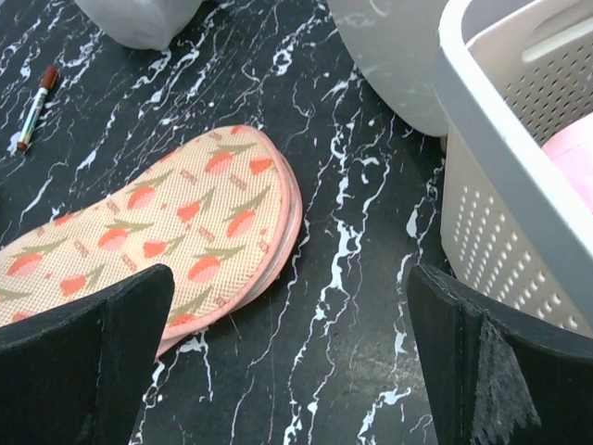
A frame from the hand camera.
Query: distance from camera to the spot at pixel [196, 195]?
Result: 365 millimetres
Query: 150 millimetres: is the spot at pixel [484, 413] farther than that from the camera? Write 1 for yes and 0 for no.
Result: 0
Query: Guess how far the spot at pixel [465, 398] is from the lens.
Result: 97 millimetres
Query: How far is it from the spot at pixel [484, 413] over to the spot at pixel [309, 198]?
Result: 296 millimetres
